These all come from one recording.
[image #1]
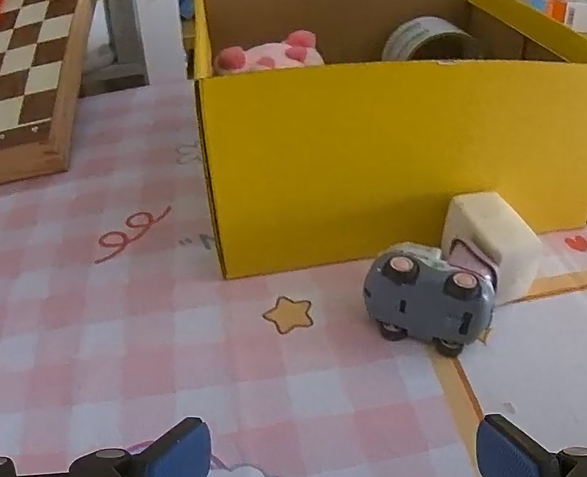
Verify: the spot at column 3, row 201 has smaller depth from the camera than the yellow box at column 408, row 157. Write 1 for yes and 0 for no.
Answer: 0
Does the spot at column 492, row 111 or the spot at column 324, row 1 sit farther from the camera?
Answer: The spot at column 324, row 1
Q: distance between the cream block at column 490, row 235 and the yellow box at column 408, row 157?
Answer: 2.3in
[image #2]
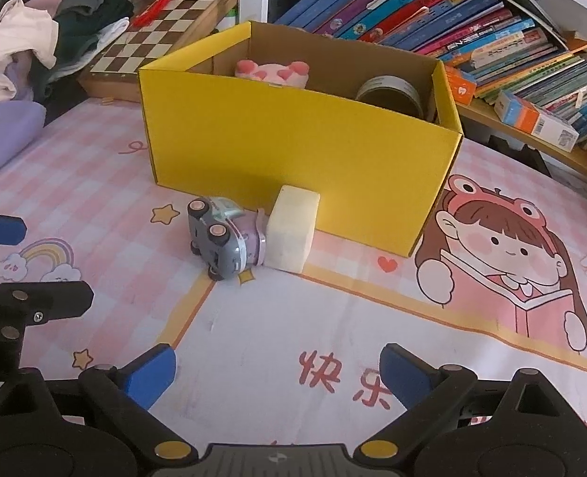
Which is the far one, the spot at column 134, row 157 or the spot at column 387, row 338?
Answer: The spot at column 134, row 157
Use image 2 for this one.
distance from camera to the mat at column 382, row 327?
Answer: 9.2in
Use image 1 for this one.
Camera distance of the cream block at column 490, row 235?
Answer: 10.1in
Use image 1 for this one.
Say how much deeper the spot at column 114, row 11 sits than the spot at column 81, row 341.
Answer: 11.2in
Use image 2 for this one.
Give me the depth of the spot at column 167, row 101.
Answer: 9.6in
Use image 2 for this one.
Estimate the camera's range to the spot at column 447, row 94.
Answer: 10.0in
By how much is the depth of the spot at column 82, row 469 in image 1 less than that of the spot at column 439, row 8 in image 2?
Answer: 13.5in
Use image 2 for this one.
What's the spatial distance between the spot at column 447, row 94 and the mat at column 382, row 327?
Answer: 7.6in
